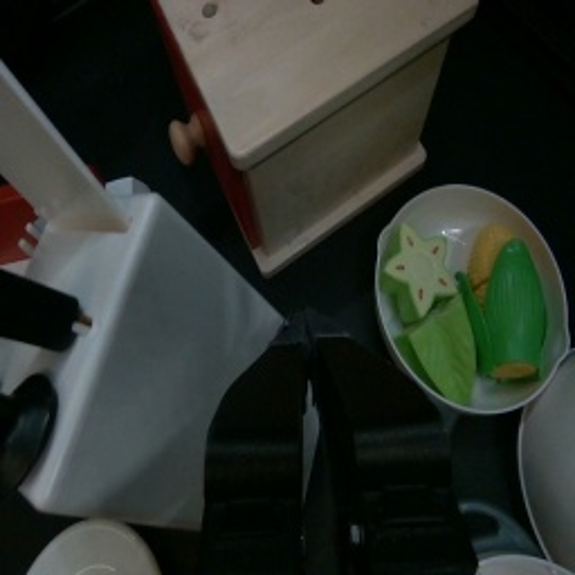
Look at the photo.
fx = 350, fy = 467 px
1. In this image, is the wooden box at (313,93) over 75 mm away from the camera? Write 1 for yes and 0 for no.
1
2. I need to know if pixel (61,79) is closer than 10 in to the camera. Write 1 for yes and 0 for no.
0
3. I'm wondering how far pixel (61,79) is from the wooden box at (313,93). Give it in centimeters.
Straight line: 32.1 cm.
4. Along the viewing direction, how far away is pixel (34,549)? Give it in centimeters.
23.8 cm from the camera.
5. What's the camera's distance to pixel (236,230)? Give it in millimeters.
Roughly 296 mm.
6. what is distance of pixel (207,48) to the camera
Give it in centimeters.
Approximately 19.5 cm.
